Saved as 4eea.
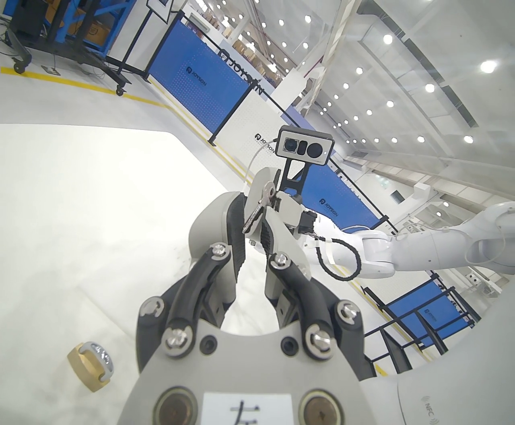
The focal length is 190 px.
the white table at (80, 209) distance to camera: 276mm
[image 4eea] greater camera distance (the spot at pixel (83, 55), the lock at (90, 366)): the spot at pixel (83, 55)
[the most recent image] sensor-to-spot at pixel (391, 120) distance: 5289mm
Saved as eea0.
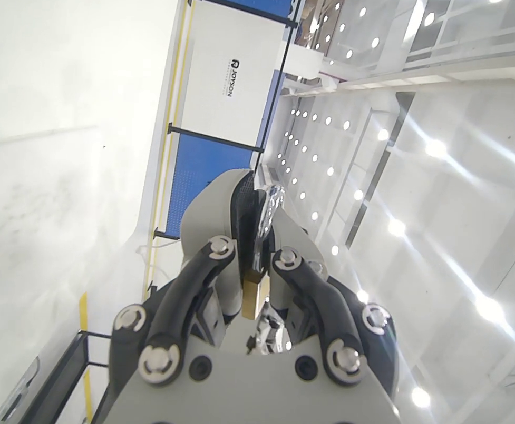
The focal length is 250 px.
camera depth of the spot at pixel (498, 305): 5332mm
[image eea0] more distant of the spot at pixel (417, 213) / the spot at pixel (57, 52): the spot at pixel (417, 213)
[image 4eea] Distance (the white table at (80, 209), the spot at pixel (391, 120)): 7087mm
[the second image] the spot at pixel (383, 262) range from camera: 8292mm
